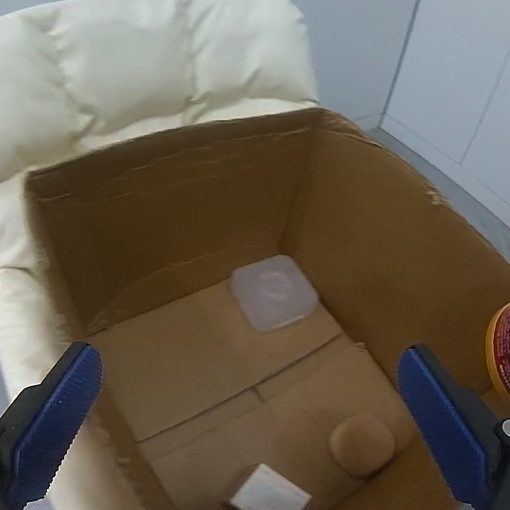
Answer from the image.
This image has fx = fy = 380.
Edge to edge, how wide is the translucent white plastic container (millimetres)? Tell me briefly.
=> The span of the translucent white plastic container from edge to edge is 82 mm.
How far from the camera would you say the small white block at (269, 499) is (millimetres)? Tell me briefly.
=> In camera coordinates, the small white block at (269, 499) has a depth of 278 mm.
